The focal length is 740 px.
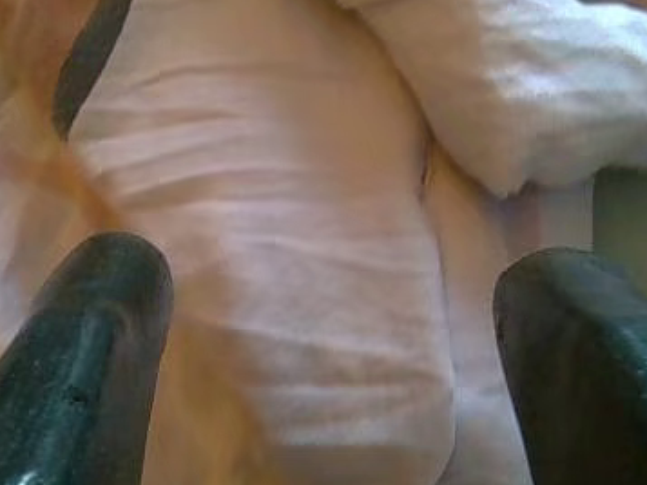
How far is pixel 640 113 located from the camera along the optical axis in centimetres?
16.7

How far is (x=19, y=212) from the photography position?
0.18 metres

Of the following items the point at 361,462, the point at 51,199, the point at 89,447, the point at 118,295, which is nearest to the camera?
the point at 89,447

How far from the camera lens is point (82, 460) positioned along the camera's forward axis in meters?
0.06

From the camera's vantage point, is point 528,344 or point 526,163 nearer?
point 528,344

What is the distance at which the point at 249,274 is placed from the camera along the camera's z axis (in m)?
0.16

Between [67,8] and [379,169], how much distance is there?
90mm

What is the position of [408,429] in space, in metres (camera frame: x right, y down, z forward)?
(0.018, 0.040, 0.157)

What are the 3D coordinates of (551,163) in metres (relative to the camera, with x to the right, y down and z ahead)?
(0.050, -0.017, 0.163)

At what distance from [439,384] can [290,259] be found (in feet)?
0.14

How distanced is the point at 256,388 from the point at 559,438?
0.09 m

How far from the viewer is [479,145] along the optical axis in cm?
15.9

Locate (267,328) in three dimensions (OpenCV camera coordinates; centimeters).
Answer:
(-1.3, 1.9, 15.9)

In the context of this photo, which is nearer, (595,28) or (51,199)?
(595,28)

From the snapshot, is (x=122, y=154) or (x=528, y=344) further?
(x=122, y=154)

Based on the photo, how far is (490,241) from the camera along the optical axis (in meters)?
0.17

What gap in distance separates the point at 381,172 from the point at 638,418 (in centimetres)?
10.5

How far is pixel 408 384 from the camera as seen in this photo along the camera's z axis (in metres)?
0.16

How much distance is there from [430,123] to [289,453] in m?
0.08

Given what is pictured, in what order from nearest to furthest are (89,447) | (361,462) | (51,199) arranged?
(89,447) → (361,462) → (51,199)

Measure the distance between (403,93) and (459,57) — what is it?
1.8cm

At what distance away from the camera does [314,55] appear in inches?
6.67

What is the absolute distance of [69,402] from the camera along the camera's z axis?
6.2cm
